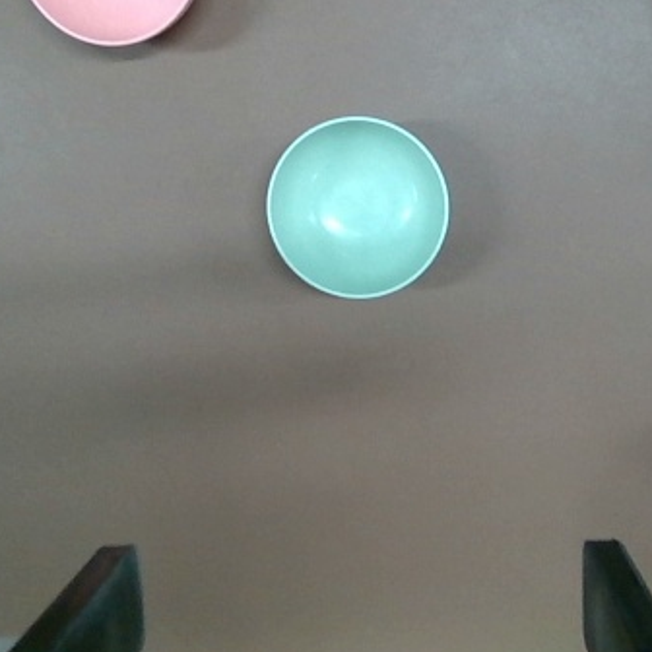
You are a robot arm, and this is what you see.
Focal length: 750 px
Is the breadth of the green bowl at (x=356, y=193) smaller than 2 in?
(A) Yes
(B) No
B

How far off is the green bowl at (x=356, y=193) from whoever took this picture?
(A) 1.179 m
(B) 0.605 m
B

